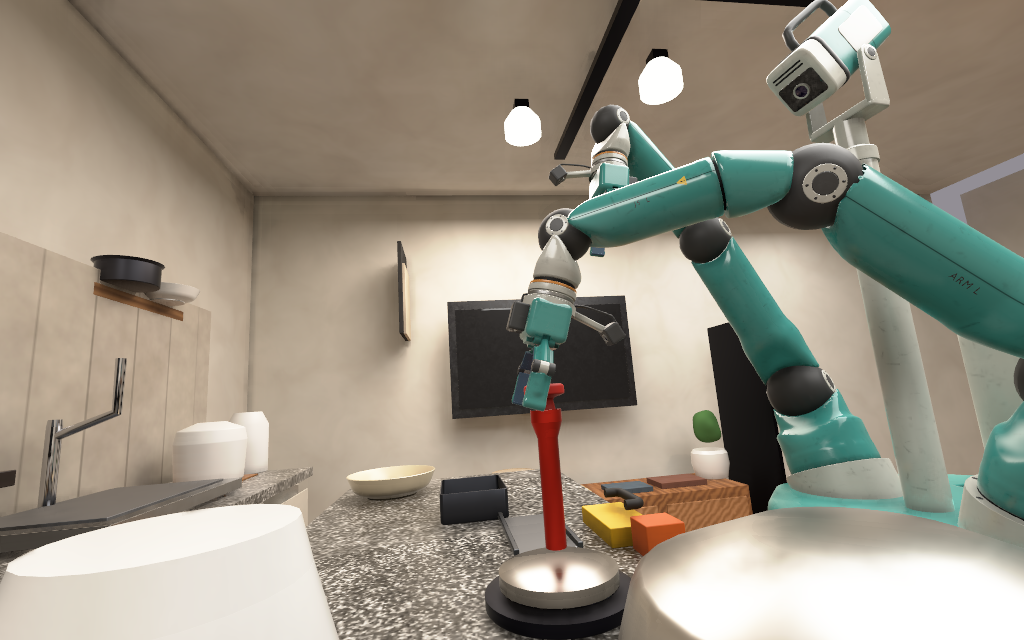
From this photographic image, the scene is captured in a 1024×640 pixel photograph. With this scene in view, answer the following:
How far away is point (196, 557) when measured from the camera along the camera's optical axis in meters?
0.145

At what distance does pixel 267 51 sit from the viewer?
78.53 inches

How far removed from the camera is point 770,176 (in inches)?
19.07

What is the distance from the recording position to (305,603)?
17.1 cm

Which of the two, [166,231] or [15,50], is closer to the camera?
[15,50]

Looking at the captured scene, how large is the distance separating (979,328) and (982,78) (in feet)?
10.814

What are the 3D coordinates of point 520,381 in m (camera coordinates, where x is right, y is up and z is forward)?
(0.012, -0.085, 0.617)

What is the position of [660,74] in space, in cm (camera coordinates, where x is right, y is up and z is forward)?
(61.5, 101.7, 185.8)

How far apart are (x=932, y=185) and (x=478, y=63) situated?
13.978 ft

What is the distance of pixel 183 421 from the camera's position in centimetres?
208.7

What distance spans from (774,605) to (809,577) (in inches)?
0.67

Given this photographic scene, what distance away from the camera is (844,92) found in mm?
2564

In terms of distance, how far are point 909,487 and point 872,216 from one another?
0.419 meters

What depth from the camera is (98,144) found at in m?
1.813

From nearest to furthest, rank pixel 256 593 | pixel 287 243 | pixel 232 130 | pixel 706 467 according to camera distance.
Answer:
pixel 256 593, pixel 232 130, pixel 706 467, pixel 287 243

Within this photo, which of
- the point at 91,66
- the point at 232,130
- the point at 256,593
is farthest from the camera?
the point at 232,130

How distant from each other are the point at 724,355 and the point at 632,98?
184.8 centimetres

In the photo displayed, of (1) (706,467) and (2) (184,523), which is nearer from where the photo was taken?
(2) (184,523)

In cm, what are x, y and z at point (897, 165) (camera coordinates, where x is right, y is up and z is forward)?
(302.4, 121.2, 351.9)

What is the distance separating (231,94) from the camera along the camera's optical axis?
7.366ft

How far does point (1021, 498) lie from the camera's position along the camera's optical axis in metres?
0.467

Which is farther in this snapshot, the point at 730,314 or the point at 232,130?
the point at 232,130

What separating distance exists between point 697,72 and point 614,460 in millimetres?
2525
